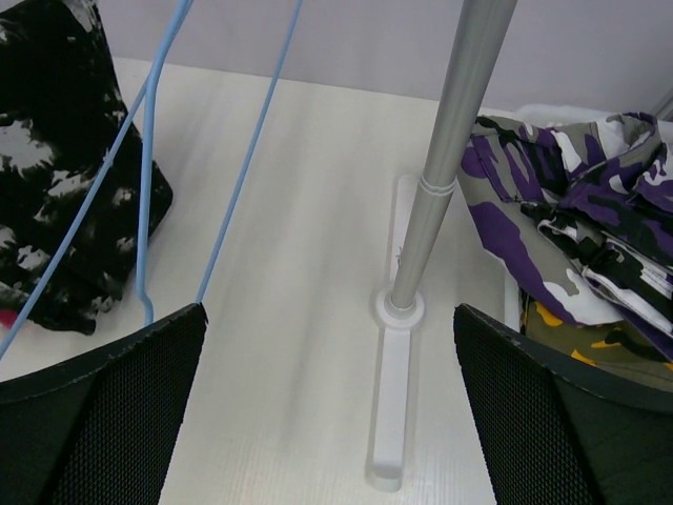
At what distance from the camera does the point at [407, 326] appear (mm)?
454
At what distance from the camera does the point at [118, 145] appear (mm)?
403
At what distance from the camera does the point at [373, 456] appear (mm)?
405
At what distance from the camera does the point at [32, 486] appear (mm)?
66
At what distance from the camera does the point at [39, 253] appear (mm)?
346
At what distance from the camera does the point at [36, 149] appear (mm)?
321
